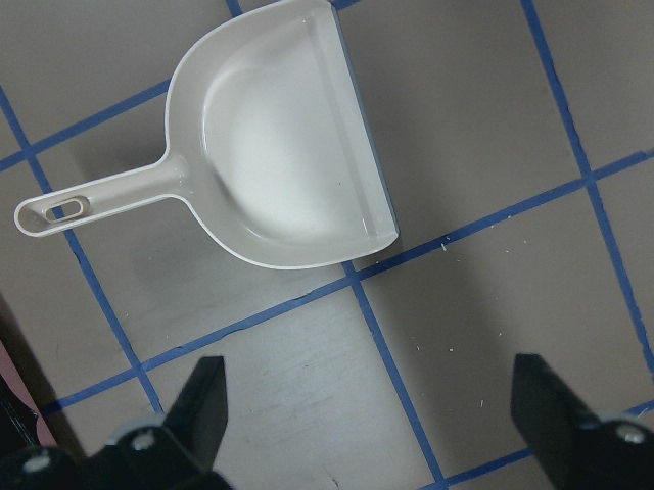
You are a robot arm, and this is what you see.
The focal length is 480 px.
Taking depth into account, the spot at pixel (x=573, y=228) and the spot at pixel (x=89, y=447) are 54.0 centimeters apart.
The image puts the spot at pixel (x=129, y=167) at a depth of 45.9 centimeters.
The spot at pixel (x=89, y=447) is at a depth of 50.4 centimeters.
